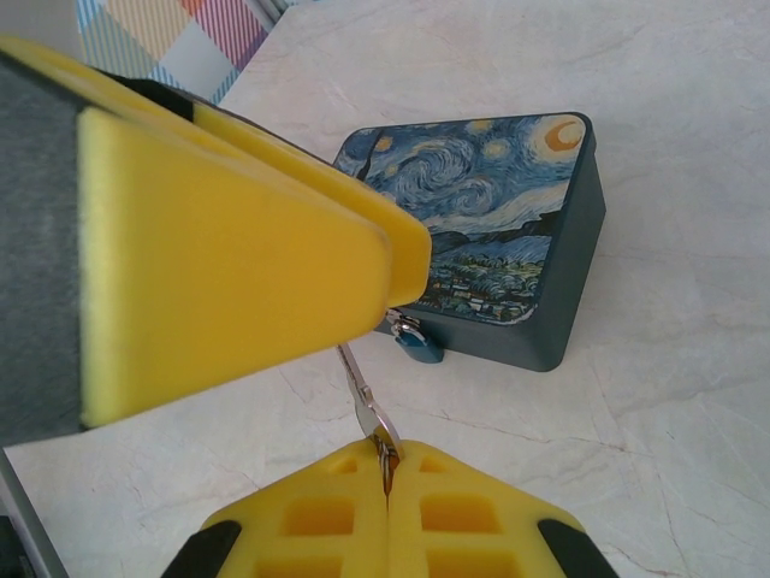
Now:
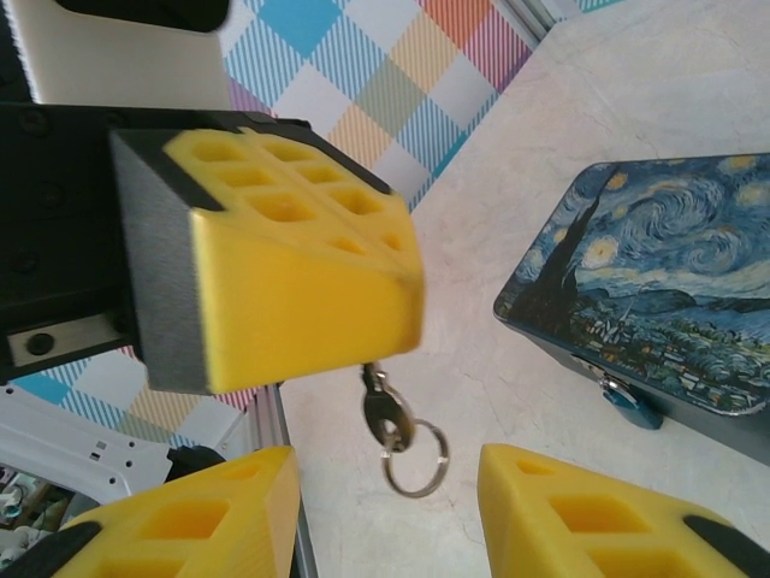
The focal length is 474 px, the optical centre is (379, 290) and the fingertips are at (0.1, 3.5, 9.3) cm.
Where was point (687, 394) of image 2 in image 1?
[477, 315]
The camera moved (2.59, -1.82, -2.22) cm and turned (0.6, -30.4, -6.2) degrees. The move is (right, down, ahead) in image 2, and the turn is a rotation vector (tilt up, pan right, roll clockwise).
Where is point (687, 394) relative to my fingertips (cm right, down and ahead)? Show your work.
Same point in image 1: (477, 315)
Lens distortion: small
Corrected for the turn = (477, 315) rotated by (-0.6, 30.4, 6.2) degrees = (801, 359)
Shift in x = 801 - 687 = 114 px
Pixels from centre = 801 - 379 = 422 px
Depth = (focal length * move right - pixels from centre * move ahead) / shift = (474 * 2.59 - 422 * (-2.22)) / 114 = (1227.66 - (-936.84)) / 114 = 2164.5 / 114 = 19.0 cm
Right of the camera: about 12.5 cm
Down from the camera: about 4.2 cm
From the fingertips = (right, down, depth) - fingertips = (12.5, 4.2, 19.0) - (0.1, 3.5, 9.3) = (12.4, 0.7, 9.7) cm
Between the fingers? no
